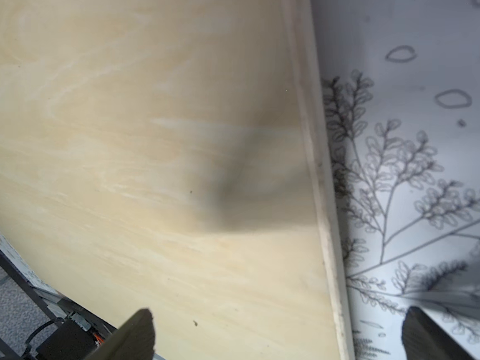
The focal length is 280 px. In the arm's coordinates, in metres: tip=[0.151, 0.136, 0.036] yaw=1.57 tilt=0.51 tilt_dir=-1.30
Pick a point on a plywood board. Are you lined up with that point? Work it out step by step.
Plywood board: pixel (81, 54)
Where the gripper would land: (301, 276)
Error right in the image ~ -0.083 m
Error up in the image ~ 0.071 m
Image right, in the arm's axes = (cos(yaw), sin(yaw)) = (cos(1.57), sin(1.57)) = (0.001, 1.000)
Image up, in the arm's axes = (-sin(yaw), cos(yaw)) = (-1.000, 0.001)
Move = error right * image right + error up * image up = -0.083 * (0.001, 1.000) + 0.071 * (-1.000, 0.001) = (-0.071, -0.083) m
New position = tip + move = (0.151, 0.136) + (-0.071, -0.083) = (0.080, 0.053) m
Length of the move = sqrt((-0.071)**2 + (-0.083)**2) = 0.109 m
Lined up (within 0.02 m)? 0.109 >= 0.02, so no
